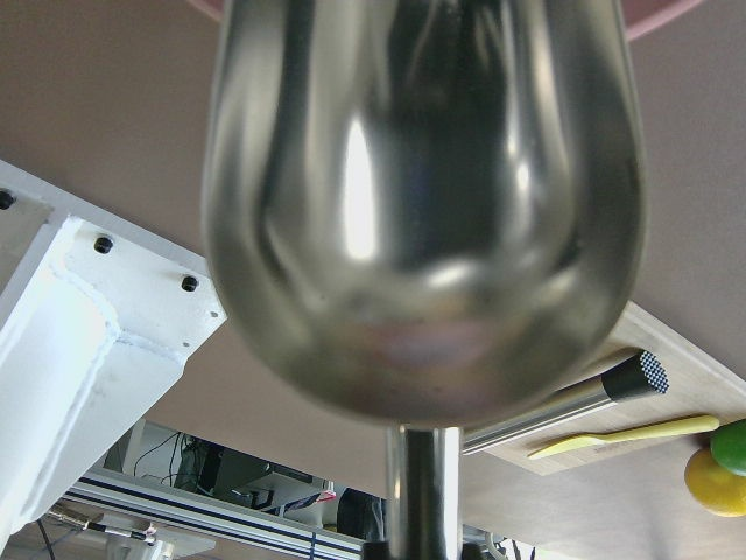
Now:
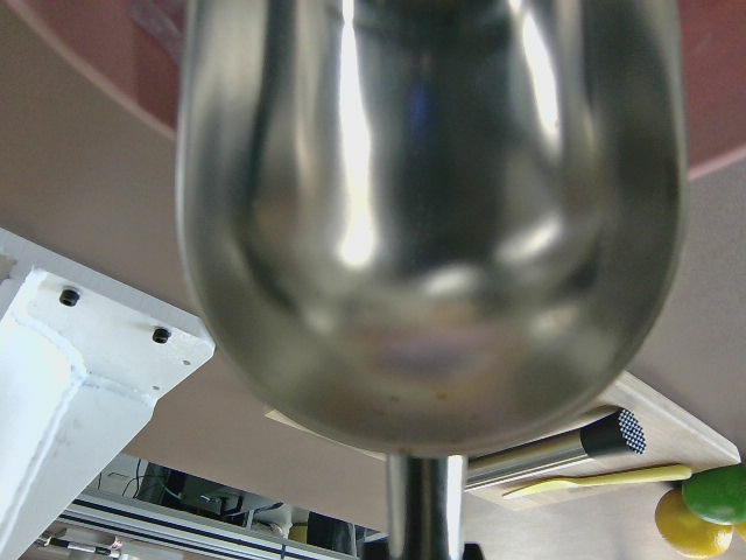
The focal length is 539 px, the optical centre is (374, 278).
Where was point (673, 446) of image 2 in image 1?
[698, 394]
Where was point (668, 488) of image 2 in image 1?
[696, 447]
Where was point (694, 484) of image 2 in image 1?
[722, 438]
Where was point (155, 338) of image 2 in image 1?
[184, 287]
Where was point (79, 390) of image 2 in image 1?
[114, 346]
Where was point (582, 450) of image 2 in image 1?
[605, 395]
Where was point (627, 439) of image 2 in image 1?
[649, 378]
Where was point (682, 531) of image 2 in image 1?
[712, 488]
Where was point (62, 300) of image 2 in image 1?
[96, 247]
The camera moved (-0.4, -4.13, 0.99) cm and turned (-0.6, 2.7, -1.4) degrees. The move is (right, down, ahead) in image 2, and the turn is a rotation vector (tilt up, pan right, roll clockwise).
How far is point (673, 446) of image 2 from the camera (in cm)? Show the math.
In image 1: (698, 394)
Lens distortion: small
With the camera's turn undone = (698, 394) rotated by (0.6, -2.7, 1.4) degrees = (661, 392)
Parallax in y = 392 - 446 = -54 px
Pixels from centre = 392 - 278 = 114 px
Depth = (focal length × move down - pixels from centre × move ahead) / parallax = (539 × (-4.13) - 114 × 0.99) / (-54) = (-2226.07 - 112.86) / (-54) = -2338.93 / (-54) = 43.3 cm
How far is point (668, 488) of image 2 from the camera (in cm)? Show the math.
In image 1: (696, 447)
Lens distortion: small
With the camera's turn undone = (696, 447) rotated by (0.6, -2.7, 1.4) degrees = (658, 444)
Parallax in y = 444 - 488 = -44 px
Pixels from centre = 444 - 278 = 166 px
Depth = (focal length × move down - pixels from centre × move ahead) / parallax = (539 × (-4.13) - 166 × 0.99) / (-44) = (-2226.07 - 164.34) / (-44) = -2390.41 / (-44) = 54.3 cm
